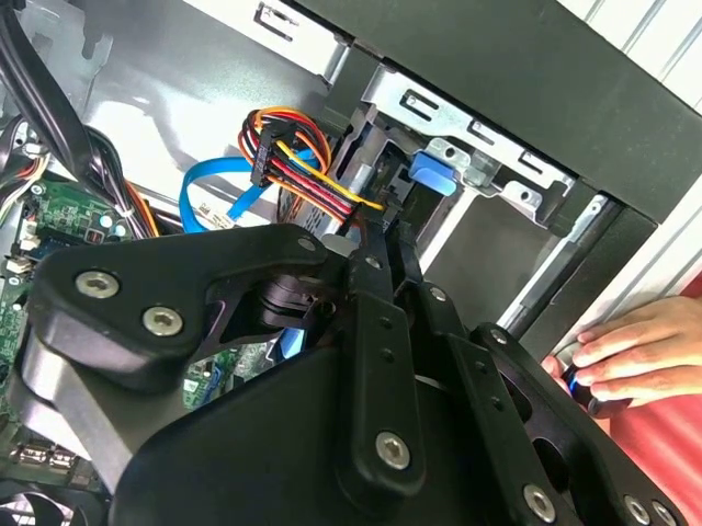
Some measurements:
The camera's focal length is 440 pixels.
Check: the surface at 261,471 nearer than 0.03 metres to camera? no
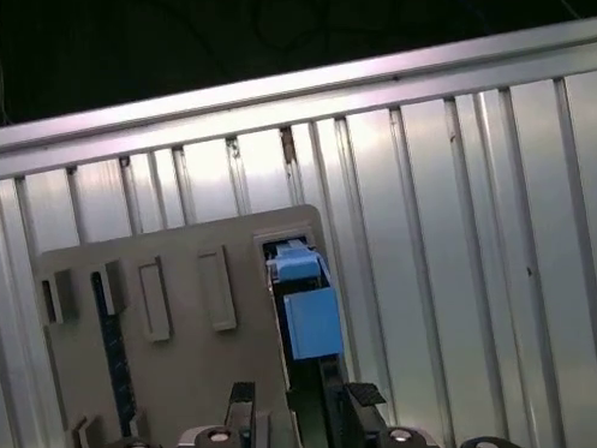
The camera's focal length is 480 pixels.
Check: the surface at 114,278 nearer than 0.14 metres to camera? no
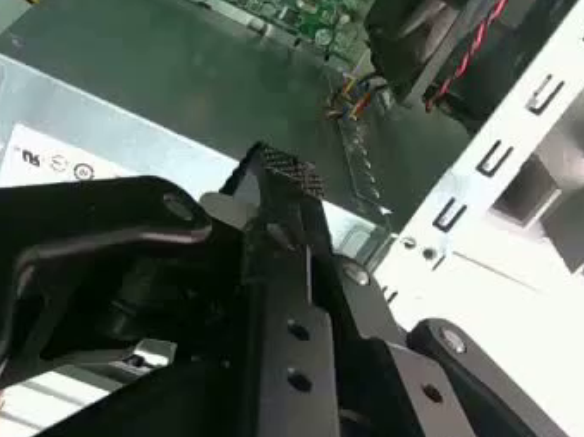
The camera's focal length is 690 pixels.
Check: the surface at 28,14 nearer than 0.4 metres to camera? yes
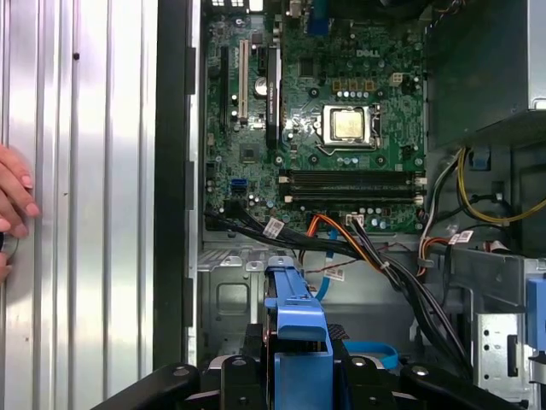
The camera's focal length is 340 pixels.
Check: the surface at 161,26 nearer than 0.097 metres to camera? no
